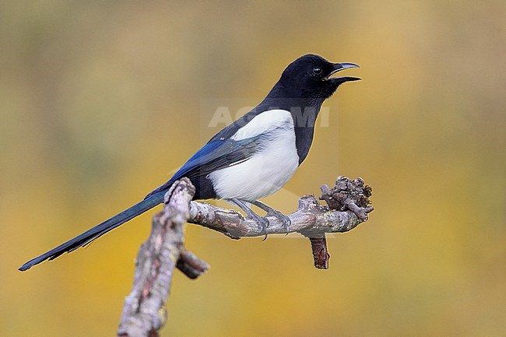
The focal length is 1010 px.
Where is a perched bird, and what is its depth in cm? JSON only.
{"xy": [246, 150], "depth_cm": 123.0}
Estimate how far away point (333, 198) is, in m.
1.213
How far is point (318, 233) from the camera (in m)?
1.187
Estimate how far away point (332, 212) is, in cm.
119.0
